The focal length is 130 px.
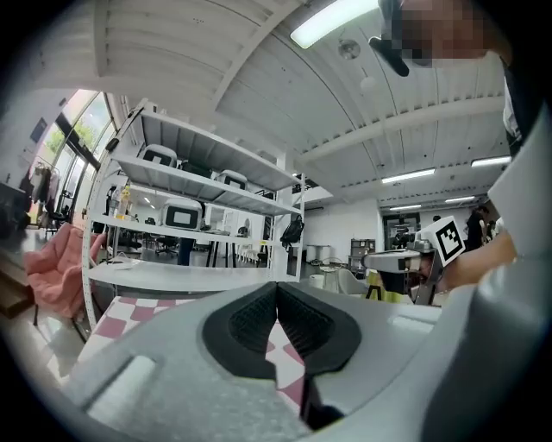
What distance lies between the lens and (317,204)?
561.7cm

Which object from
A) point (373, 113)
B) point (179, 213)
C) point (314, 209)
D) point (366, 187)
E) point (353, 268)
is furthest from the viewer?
point (314, 209)

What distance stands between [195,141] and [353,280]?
211.6 cm

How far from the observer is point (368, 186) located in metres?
3.417

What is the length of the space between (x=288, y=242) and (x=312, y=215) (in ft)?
15.549

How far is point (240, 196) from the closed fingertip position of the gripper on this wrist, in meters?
1.219

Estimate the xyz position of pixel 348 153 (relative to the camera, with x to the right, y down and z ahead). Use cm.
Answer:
(159.2, -142.6, 243.4)

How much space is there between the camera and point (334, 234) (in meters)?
5.075

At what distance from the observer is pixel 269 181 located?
1897 mm

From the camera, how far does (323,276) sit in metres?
2.512

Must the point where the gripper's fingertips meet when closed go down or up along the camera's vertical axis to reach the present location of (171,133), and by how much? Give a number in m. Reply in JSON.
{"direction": "up", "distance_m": 0.856}

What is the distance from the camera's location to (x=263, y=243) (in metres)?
1.264

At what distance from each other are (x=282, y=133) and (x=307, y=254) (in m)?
4.796

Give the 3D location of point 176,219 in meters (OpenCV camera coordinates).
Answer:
(-0.748, 0.005, 0.852)

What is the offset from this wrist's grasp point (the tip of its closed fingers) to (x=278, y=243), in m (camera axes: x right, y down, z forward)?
(0.023, 0.204, 1.276)

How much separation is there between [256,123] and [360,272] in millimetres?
5114

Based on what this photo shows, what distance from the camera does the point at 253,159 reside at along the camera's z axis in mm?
1333

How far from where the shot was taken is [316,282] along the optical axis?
242.3 cm

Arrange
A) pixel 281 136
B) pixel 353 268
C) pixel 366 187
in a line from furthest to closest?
pixel 353 268
pixel 366 187
pixel 281 136

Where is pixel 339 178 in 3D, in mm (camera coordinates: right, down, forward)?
(1877, -1196, 3509)

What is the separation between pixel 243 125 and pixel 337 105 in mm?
1486

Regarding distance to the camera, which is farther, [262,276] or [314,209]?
[314,209]

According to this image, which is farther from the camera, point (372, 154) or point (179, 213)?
point (372, 154)

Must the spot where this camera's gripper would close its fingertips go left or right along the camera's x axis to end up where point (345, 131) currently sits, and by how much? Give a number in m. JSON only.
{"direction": "right", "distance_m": 1.243}

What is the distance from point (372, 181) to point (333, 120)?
2.568 m

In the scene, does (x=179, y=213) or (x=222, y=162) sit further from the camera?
(x=222, y=162)

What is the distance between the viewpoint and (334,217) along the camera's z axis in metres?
5.209
